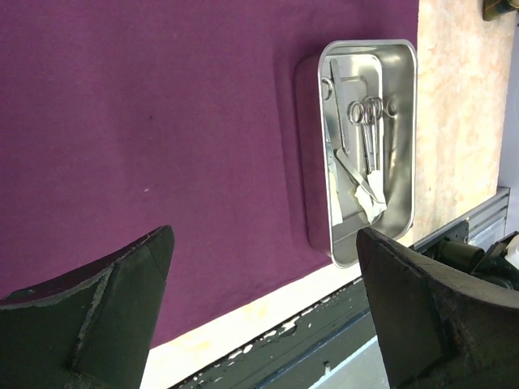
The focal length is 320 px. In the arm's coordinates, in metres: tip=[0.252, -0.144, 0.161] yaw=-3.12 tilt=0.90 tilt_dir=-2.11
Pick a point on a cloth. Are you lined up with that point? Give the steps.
Cloth: pixel (148, 111)
Going straight down, the gripper lands at: (171, 196)
Error right in the image ~ -0.016 m
Error up in the image ~ 0.070 m
Image right, in the arm's axes = (cos(yaw), sin(yaw)) = (cos(-3.12), sin(-3.12)) = (-1.000, -0.022)
Image up, in the arm's axes = (-sin(yaw), cos(yaw)) = (0.022, -1.000)
Move = error right * image right + error up * image up = -0.016 * (-1.000, -0.022) + 0.070 * (0.022, -1.000) = (0.018, -0.070) m
Goal = tip + move = (0.252, -0.144) + (0.018, -0.070) = (0.270, -0.214) m
Distance to move = sqrt(0.018**2 + (-0.070)**2) = 0.072 m
Lined up (within 0.02 m)? 0.072 >= 0.02, so no
